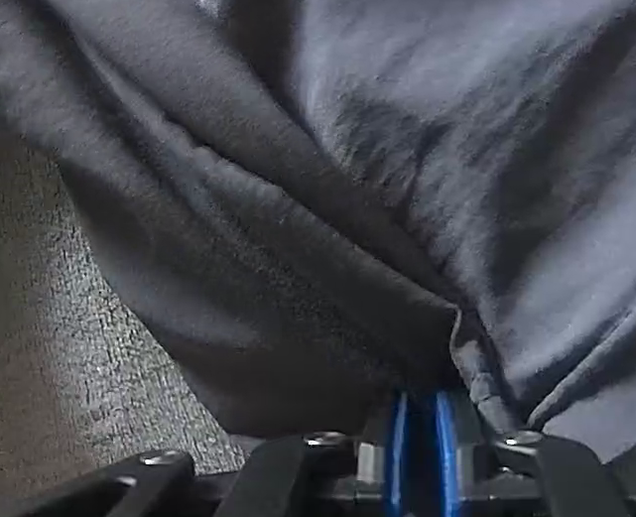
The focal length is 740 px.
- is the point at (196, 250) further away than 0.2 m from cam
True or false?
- False.
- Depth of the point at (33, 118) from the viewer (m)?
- About 0.159 m.
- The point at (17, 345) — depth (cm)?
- About 23.2 cm.
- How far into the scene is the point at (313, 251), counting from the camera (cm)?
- About 13.6 cm.
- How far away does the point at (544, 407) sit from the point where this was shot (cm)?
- About 12.1 cm.
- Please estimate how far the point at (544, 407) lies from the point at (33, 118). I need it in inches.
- About 4.9 in.
